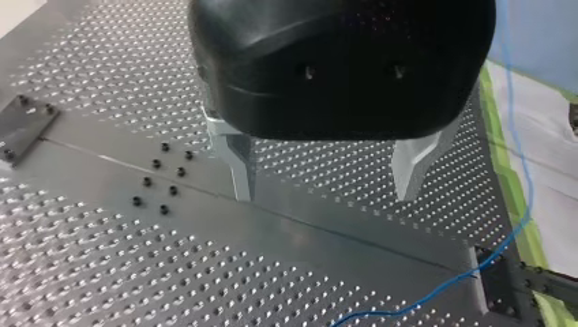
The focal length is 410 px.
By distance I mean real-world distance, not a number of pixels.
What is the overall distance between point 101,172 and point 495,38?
118.4 cm

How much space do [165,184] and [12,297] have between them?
0.185 m

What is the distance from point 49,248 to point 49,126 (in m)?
0.163

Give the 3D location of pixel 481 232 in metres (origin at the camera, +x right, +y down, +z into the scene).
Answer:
(0.282, 0.084, 0.623)

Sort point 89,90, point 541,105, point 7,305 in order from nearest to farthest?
point 7,305 → point 89,90 → point 541,105

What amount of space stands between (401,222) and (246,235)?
0.228 m

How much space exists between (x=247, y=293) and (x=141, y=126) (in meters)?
0.258

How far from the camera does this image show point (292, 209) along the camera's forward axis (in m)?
0.528

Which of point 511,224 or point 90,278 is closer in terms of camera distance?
point 90,278

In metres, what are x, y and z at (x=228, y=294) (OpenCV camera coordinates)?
(-0.067, 0.122, 0.426)

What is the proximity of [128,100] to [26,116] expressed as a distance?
0.120 m

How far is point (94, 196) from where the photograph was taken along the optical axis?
44.6 cm

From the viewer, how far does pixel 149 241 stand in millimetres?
436

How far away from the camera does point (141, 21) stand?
0.674m

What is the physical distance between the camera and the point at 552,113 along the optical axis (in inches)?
40.01

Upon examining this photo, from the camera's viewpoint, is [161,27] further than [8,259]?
Yes

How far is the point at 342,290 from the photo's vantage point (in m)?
0.476

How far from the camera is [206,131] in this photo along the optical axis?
56.5 centimetres

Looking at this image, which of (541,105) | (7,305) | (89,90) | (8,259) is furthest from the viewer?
(541,105)

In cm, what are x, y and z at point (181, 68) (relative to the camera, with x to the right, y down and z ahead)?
(-17.0, -16.4, 63.2)

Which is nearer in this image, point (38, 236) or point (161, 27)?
point (38, 236)

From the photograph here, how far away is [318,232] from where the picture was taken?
518 mm

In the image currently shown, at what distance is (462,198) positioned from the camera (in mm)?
661
